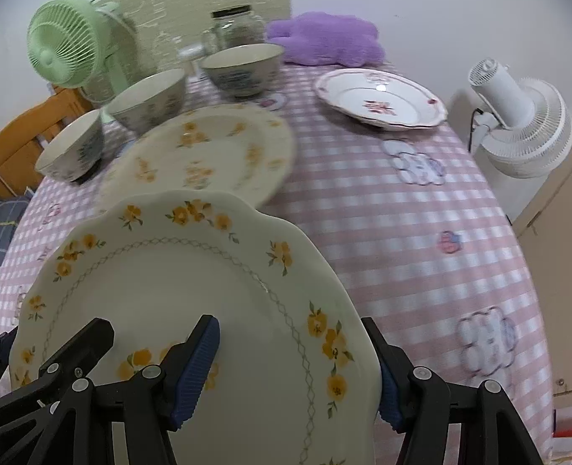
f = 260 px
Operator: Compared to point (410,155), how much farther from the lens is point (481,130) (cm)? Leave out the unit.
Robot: 18.3
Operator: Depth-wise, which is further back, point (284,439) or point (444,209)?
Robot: point (444,209)
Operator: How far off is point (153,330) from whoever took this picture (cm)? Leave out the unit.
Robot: 11.8
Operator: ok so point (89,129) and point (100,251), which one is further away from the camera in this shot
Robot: point (89,129)
